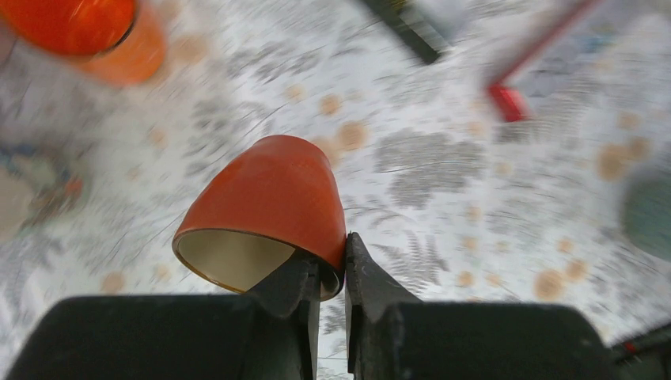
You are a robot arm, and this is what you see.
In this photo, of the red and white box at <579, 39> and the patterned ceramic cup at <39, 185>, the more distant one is the red and white box.
